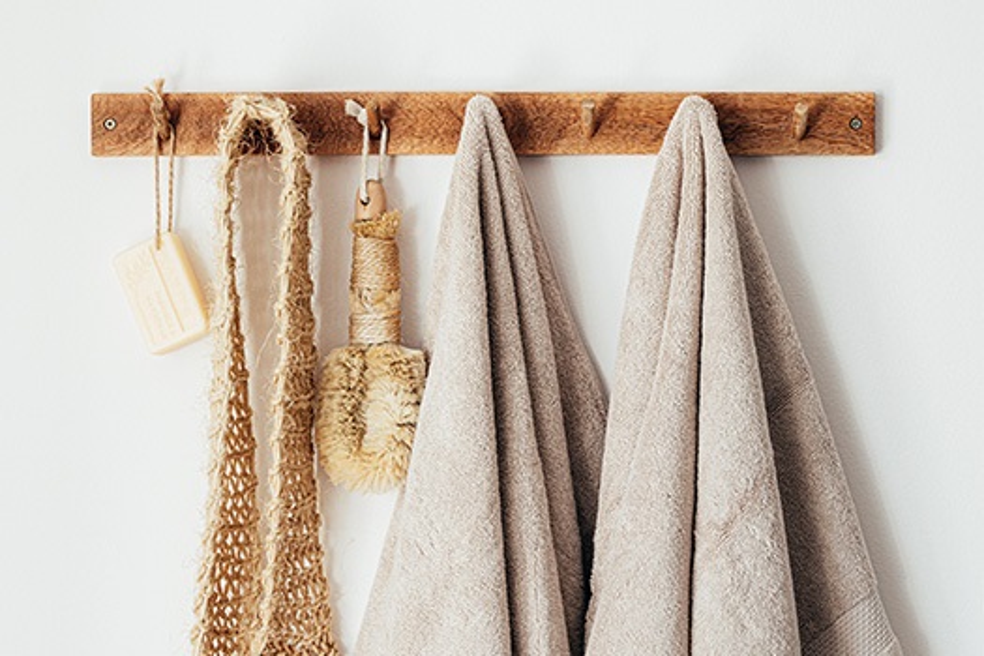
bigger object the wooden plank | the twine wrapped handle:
wooden plank
